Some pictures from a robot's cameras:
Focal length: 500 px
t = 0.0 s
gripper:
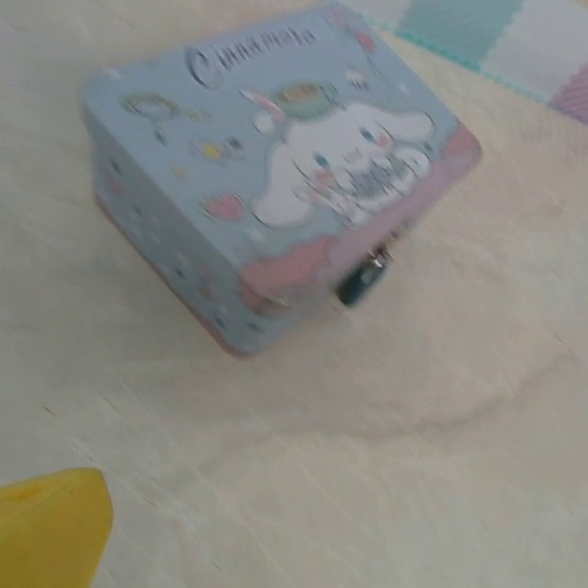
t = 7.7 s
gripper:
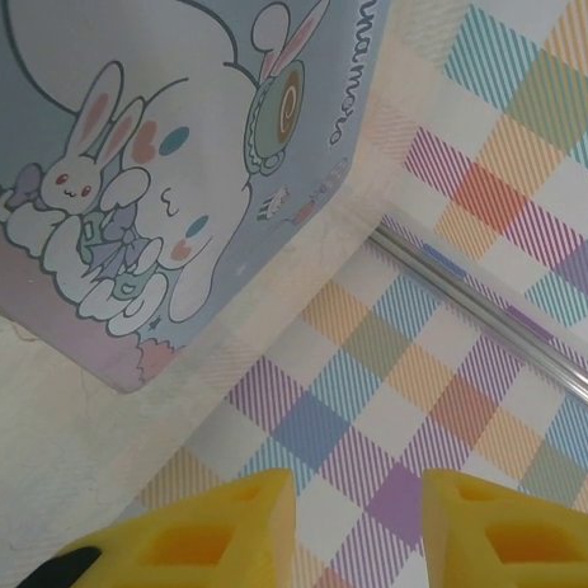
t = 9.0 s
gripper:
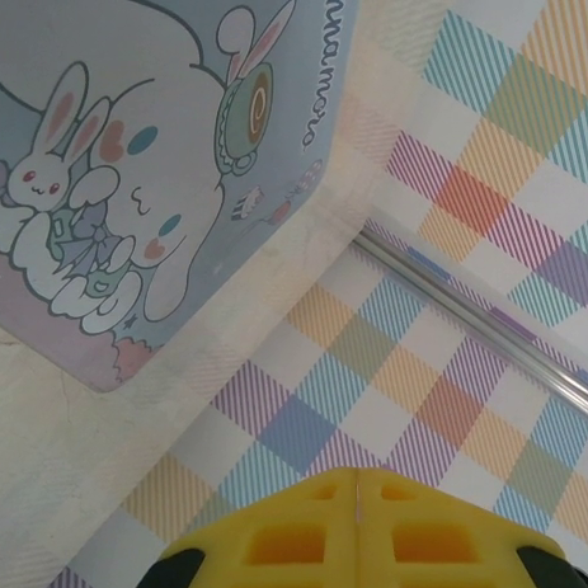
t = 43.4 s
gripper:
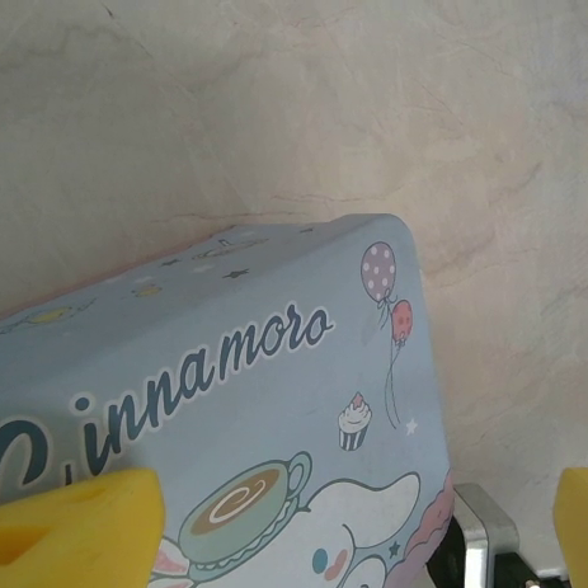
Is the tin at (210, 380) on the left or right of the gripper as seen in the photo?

Left.

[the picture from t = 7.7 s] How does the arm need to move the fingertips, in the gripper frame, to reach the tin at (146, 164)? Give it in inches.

Left: 1.7 inches, then up: 2.1 inches, then forward: 1.3 inches.

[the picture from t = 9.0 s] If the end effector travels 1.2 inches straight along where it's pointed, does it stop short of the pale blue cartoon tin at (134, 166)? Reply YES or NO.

YES.

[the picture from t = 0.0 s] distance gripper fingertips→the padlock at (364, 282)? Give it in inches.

7.6 inches.

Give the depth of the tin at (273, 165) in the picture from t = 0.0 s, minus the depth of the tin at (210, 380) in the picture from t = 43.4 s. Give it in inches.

4.6 inches.

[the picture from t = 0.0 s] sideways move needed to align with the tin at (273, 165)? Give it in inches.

Left: 1.4 inches.

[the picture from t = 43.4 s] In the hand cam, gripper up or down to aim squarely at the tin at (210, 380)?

Up.

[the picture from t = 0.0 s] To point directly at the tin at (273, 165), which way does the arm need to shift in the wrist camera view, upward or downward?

Up.

